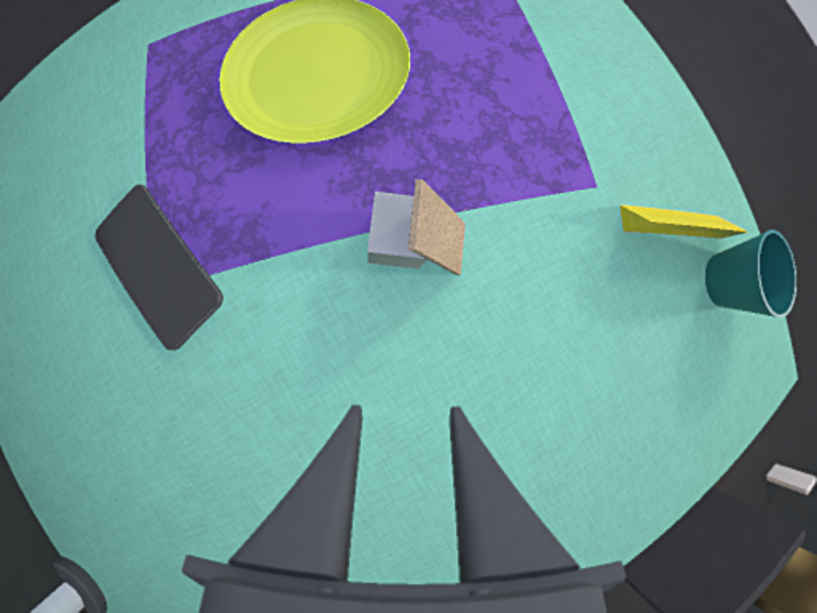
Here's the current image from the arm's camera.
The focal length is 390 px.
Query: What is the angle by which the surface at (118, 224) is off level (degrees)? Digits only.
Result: 0
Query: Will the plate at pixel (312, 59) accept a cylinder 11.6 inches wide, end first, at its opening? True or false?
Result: false
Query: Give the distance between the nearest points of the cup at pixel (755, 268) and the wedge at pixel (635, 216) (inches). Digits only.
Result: 0.4
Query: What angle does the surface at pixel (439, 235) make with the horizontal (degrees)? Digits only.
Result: 61
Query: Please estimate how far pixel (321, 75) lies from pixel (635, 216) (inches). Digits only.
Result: 12.0
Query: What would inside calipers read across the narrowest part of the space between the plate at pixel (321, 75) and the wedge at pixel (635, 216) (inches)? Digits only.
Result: 8.8
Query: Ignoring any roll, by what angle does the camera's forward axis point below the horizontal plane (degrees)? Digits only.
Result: 84
